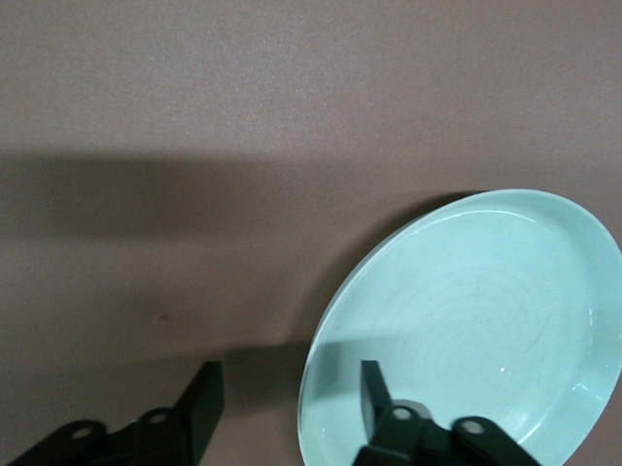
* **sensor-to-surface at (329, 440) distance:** 0.178 m.
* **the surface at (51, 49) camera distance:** 0.116 m.
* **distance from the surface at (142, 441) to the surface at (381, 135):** 0.132 m.
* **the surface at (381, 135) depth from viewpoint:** 0.153 m.
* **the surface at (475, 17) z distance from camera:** 0.152 m.
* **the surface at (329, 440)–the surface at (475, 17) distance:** 0.197 m.
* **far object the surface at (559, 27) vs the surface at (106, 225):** The surface at (559, 27).
